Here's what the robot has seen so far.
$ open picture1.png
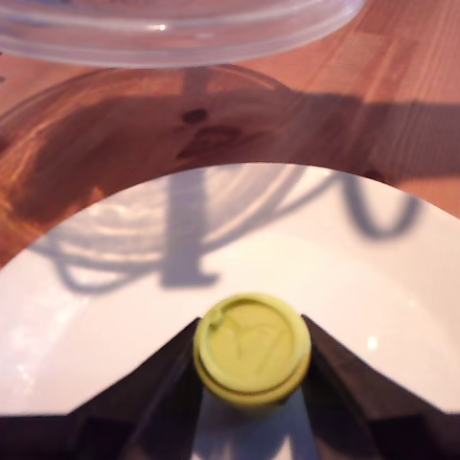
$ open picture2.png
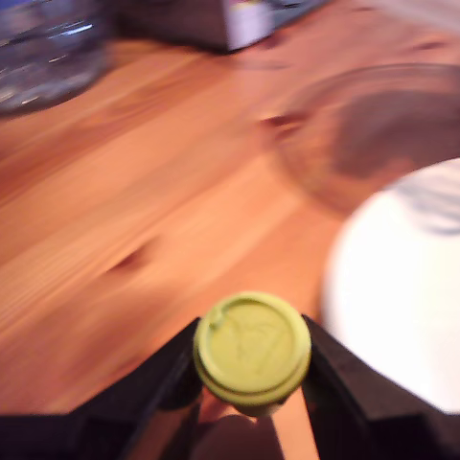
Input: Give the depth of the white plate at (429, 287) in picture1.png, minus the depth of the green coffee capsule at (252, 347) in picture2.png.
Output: 0.045 meters
